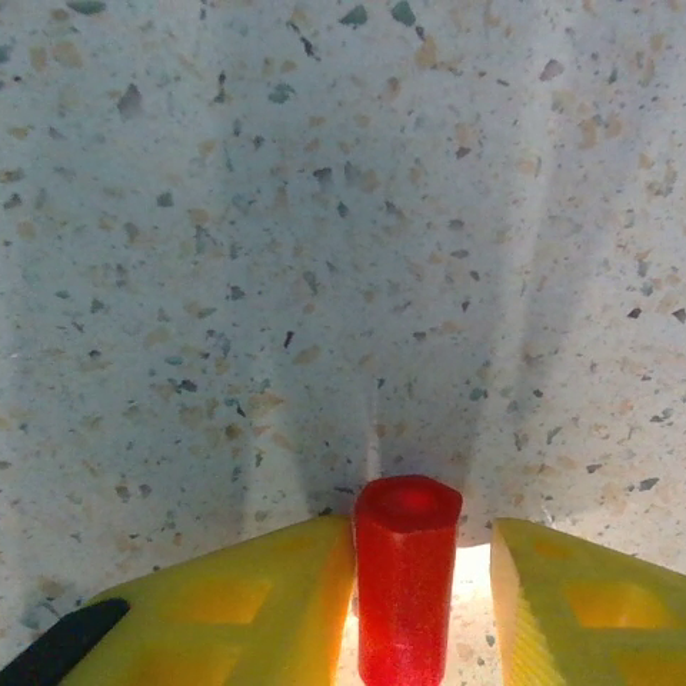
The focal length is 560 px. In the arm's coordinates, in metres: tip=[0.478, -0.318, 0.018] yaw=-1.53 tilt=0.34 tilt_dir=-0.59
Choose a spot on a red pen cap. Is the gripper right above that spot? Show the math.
Red pen cap: pixel (408, 572)
Going straight down, the gripper lands at: (417, 546)
Gap right in the picture ≈ -0.004 m
Gap up in the picture ≈ 0.004 m
Picture right, in the arm's axes = (cos(yaw), sin(yaw)) = (cos(-1.53), sin(-1.53)) = (0.041, -0.999)
Picture up, in the arm's axes = (-sin(yaw), cos(yaw)) = (0.999, 0.041)
Move = gap right × picture right + gap up × picture up = -0.004 × (0.041, -0.999) + 0.004 × (0.999, 0.041) = (0.004, 0.004) m
New position = tip + move = (0.478, -0.318) + (0.004, 0.004) = (0.482, -0.314) m
Length of the move = √(0.004² + 0.004²) = 0.006 m
Lined up (within 0.02 m)? 0.006 < 0.02, so yes
